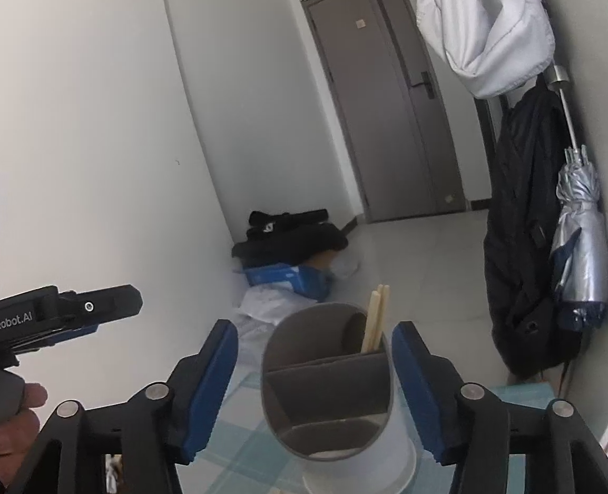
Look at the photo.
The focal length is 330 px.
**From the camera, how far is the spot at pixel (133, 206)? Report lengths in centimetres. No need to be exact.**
107 cm.

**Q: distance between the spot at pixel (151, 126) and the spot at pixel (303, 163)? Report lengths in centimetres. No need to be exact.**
114 cm.

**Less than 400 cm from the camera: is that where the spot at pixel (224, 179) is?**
Yes.

